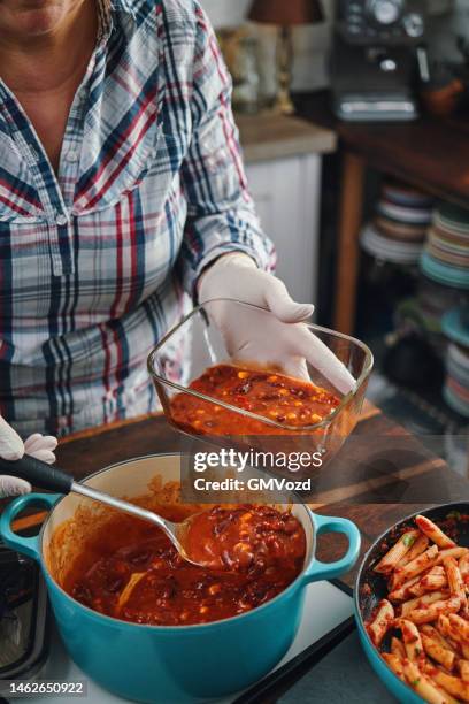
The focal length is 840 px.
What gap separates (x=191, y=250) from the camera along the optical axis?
1479 mm

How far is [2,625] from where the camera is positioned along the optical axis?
89cm

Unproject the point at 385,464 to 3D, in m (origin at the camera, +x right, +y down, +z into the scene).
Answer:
(0.21, 0.16, 1.17)

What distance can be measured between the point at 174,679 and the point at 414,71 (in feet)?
8.32

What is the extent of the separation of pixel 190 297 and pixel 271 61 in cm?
181

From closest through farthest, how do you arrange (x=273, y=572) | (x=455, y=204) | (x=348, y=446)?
(x=273, y=572) < (x=348, y=446) < (x=455, y=204)

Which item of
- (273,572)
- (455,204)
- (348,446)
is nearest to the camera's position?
(273,572)

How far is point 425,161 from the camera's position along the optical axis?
2.39 m

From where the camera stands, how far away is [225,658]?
782 mm

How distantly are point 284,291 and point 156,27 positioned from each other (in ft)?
1.56

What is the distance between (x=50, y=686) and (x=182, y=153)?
2.80ft

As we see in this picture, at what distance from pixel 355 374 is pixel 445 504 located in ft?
0.64

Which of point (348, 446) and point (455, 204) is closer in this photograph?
point (348, 446)

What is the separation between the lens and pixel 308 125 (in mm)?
2645

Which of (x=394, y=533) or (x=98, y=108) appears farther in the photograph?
(x=98, y=108)

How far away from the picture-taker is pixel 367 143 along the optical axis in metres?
2.54

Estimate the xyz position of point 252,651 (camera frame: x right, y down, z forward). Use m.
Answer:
(0.02, 0.28, 0.80)

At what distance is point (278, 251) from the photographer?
2701 mm

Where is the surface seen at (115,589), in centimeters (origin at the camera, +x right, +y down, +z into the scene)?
(-13, 25, 90)

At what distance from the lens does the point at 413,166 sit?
7.77ft

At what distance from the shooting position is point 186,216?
1507 millimetres

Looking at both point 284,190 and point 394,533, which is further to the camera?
point 284,190

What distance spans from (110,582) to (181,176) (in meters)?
0.80
